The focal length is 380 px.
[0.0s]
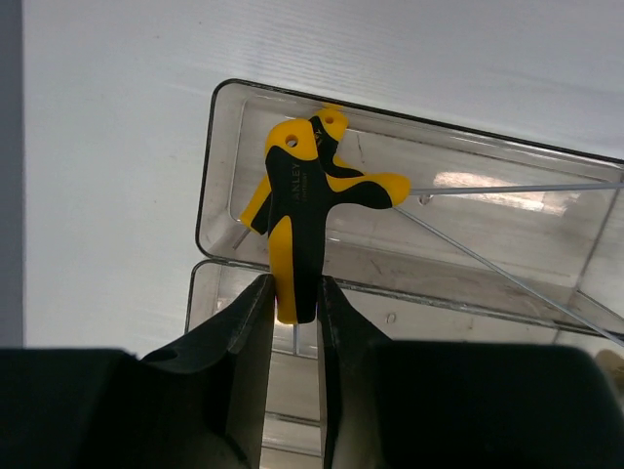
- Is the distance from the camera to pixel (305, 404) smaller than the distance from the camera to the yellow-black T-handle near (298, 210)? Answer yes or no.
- no
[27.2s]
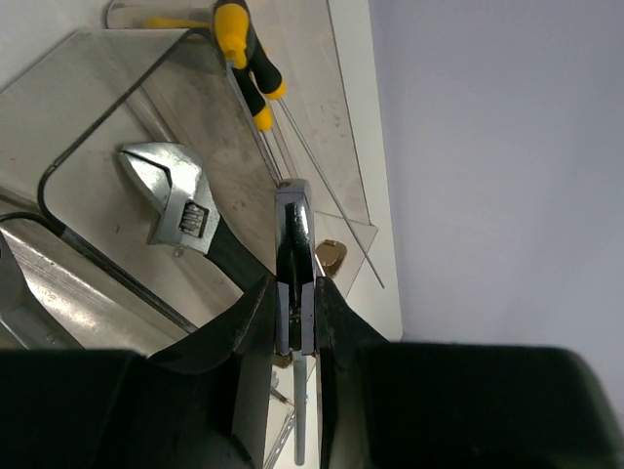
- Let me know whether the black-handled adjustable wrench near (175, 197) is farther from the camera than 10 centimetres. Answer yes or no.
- yes
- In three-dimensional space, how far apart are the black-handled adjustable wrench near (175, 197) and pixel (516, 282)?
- 62.4 centimetres
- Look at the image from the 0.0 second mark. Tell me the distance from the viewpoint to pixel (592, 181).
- 21.5 centimetres
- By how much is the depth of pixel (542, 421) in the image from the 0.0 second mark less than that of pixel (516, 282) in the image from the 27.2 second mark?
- 60.8 centimetres
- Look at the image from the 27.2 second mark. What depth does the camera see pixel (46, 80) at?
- 12.6 centimetres
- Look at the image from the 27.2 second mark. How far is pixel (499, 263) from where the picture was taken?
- 61.3 centimetres
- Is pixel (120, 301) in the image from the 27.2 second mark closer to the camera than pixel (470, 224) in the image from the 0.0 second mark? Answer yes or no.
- yes
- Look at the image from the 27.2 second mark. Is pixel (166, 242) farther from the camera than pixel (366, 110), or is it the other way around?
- pixel (366, 110)
